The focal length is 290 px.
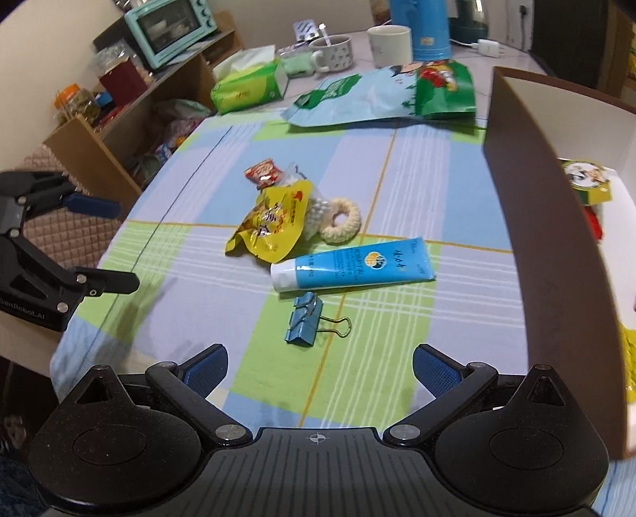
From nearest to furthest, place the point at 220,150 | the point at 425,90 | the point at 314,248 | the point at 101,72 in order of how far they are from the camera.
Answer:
the point at 314,248
the point at 425,90
the point at 220,150
the point at 101,72

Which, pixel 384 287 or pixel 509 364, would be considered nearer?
pixel 509 364

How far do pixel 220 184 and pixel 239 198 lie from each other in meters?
0.054

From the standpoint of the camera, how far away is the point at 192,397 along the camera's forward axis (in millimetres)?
69

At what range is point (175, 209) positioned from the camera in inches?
15.08

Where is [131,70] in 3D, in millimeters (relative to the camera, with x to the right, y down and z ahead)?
(-591, -654, 641)

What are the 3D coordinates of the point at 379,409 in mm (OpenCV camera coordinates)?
(47, 100, 202)

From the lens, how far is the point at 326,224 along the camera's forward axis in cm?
27.9

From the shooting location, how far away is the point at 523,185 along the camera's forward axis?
7.77 inches

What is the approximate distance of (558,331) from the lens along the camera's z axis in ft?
0.471

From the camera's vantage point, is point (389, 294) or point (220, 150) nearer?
point (389, 294)

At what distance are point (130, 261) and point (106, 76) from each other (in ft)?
2.576

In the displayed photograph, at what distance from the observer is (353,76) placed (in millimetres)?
397

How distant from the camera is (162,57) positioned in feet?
2.586

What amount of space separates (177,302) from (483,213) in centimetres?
33.4

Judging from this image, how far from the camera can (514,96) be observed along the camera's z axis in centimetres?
17.8

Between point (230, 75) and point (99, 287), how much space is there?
502mm

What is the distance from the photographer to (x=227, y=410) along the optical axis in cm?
22.7

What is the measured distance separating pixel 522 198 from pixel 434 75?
0.219 metres

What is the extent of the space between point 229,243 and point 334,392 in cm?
18.7

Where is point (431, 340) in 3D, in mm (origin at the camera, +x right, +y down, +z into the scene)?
(91, 51, 219)

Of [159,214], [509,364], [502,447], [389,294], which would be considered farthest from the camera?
[159,214]

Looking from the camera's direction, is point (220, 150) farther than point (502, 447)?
Yes
